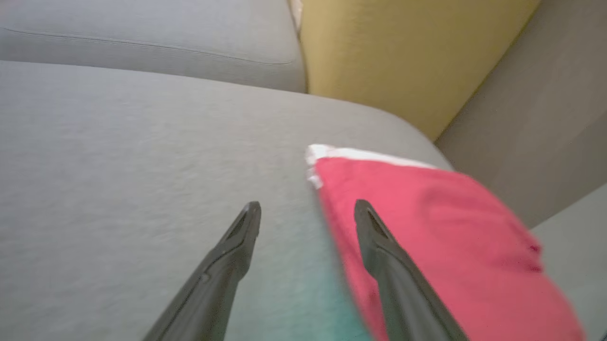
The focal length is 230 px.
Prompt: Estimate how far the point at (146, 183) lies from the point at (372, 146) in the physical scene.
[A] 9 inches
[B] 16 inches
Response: A

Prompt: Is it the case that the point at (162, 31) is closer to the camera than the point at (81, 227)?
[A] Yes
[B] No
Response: B

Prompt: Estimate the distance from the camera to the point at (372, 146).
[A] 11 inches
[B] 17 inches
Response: A

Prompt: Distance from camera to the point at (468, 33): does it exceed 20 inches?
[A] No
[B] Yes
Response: A

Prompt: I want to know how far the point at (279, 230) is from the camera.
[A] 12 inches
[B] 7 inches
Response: B

